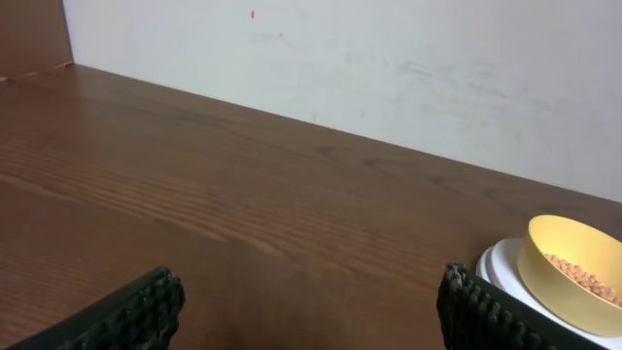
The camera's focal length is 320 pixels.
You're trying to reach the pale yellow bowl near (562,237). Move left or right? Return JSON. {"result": "right"}
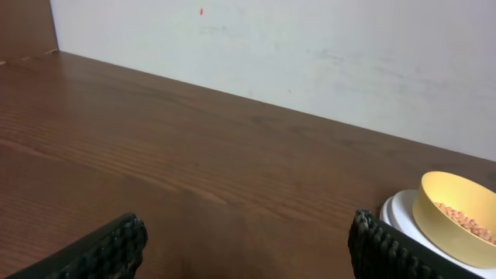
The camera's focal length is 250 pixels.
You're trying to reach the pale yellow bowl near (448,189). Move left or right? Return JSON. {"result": "right"}
